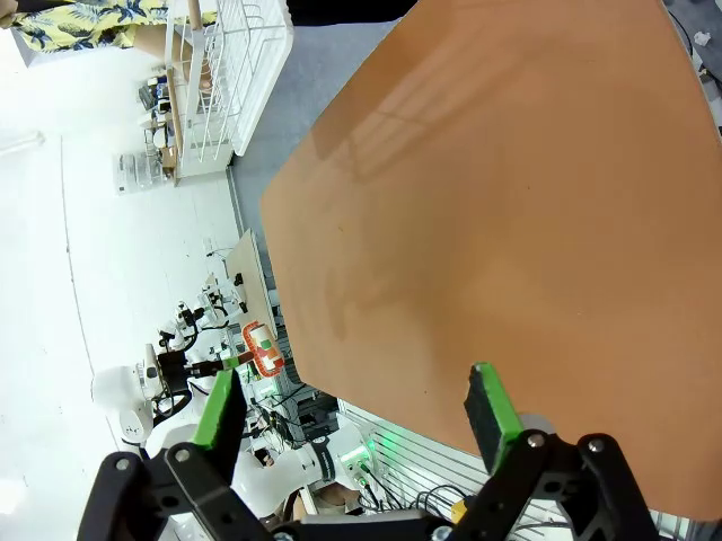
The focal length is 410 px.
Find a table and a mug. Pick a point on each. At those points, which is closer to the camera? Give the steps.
Table: pixel (508, 203), depth ≈ 39.6 cm
Mug: pixel (261, 347), depth ≈ 91.5 cm
Depths: 39.6 < 91.5
Closer: table
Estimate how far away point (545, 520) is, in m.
0.516
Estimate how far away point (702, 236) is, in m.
0.223
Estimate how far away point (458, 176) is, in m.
0.453
